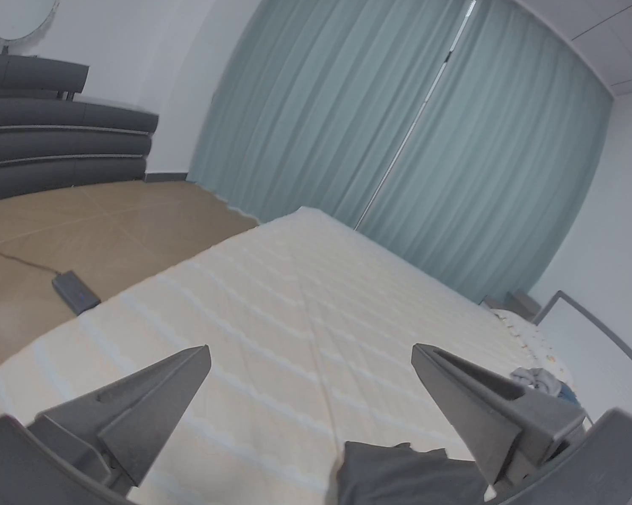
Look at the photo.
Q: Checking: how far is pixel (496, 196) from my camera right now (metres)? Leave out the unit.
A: 1.35
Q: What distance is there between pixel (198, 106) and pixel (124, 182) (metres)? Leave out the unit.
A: 0.88
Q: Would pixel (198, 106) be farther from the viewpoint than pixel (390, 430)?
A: yes
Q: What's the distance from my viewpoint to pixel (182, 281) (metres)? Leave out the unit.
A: 0.36
